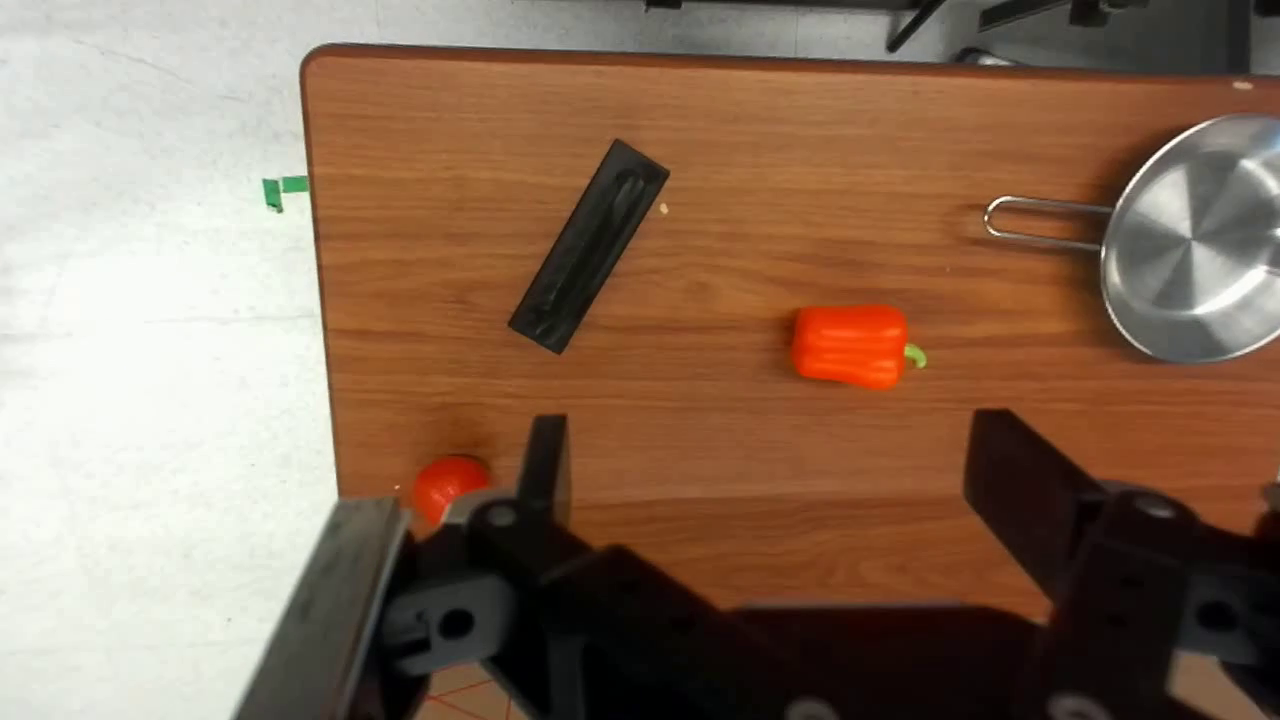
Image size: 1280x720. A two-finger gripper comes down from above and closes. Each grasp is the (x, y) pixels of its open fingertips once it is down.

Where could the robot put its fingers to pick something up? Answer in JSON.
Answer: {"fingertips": [[832, 388], [846, 283]]}

